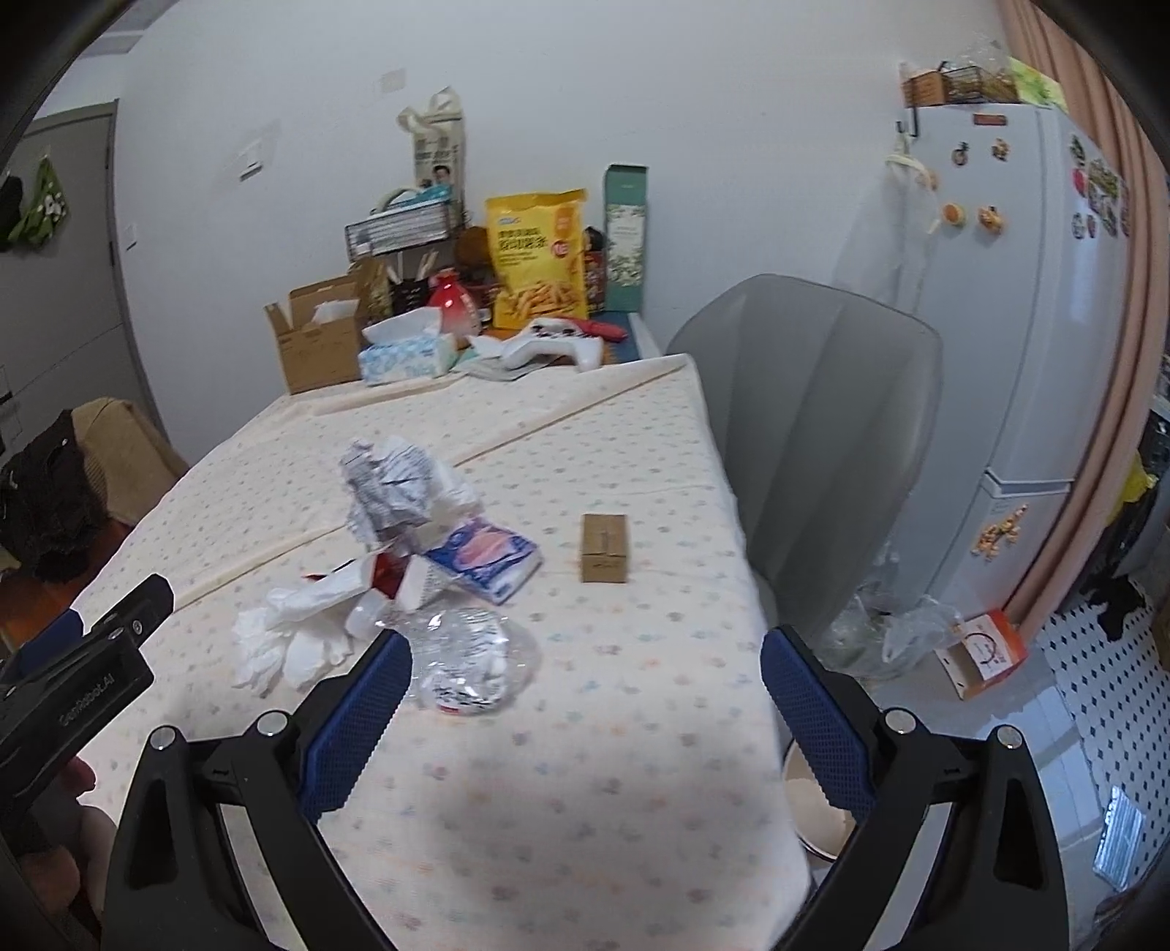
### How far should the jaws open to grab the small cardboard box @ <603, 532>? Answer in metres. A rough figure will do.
0.03 m

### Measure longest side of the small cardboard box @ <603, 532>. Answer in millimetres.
49 mm.

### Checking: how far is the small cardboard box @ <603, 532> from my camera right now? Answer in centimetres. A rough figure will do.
It's 31 cm away.

